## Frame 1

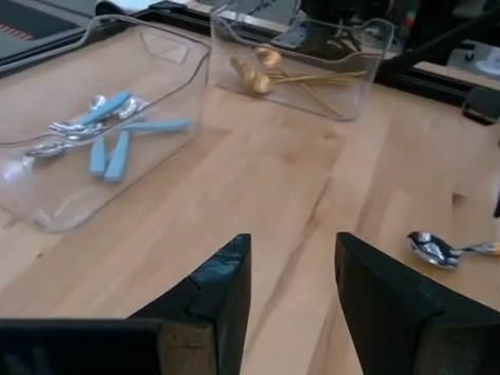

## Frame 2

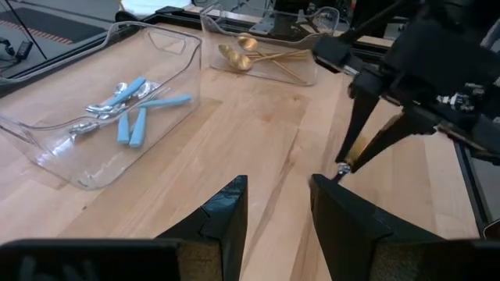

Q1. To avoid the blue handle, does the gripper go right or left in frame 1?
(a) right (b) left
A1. a

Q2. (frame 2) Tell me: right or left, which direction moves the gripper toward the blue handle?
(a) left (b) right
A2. a

